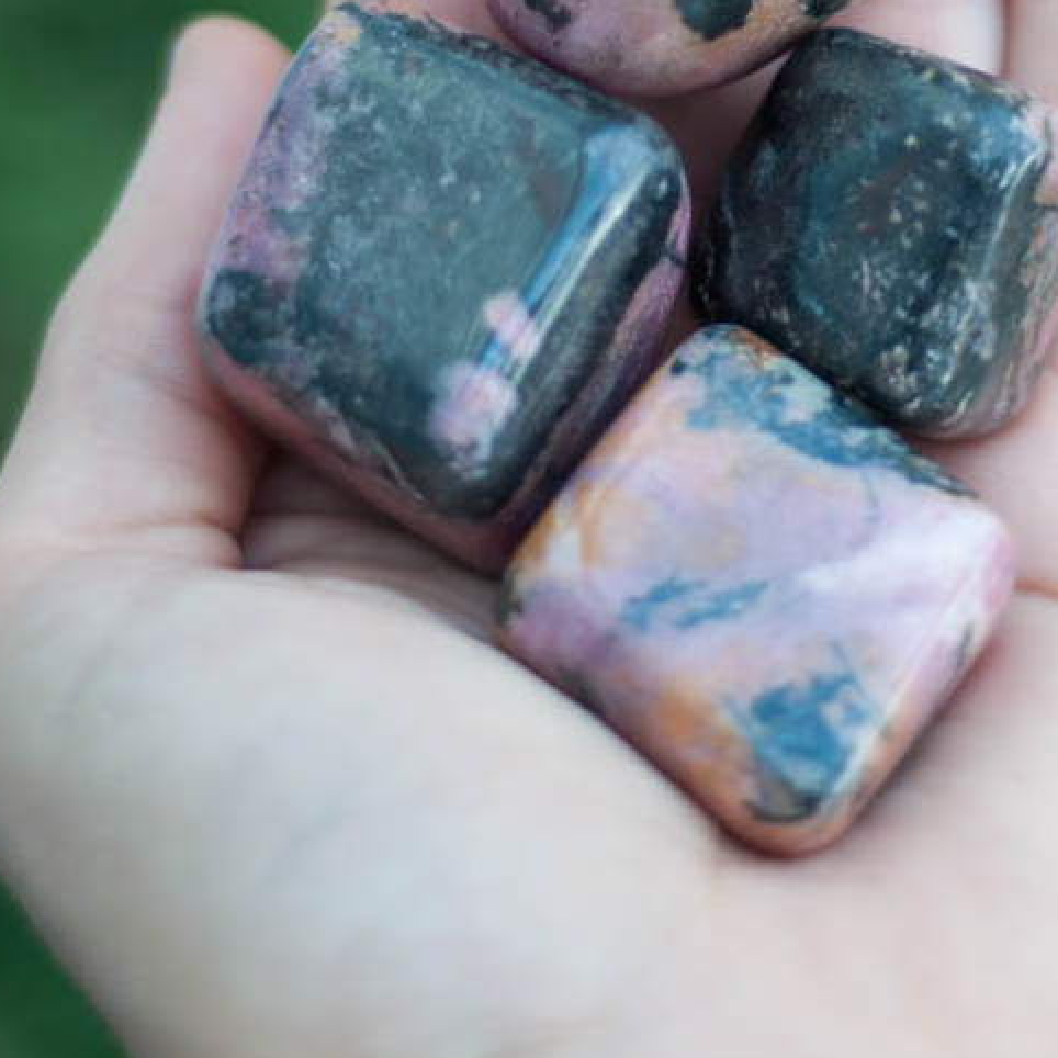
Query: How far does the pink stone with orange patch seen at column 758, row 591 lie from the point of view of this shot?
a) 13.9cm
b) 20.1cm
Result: b
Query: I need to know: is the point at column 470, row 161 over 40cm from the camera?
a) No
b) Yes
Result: a
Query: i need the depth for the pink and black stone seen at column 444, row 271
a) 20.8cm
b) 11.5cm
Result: a
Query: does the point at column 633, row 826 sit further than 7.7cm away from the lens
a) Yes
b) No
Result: a
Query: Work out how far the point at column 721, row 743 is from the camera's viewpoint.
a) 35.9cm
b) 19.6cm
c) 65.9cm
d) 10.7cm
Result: b
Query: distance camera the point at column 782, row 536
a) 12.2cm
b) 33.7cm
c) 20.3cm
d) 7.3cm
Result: c
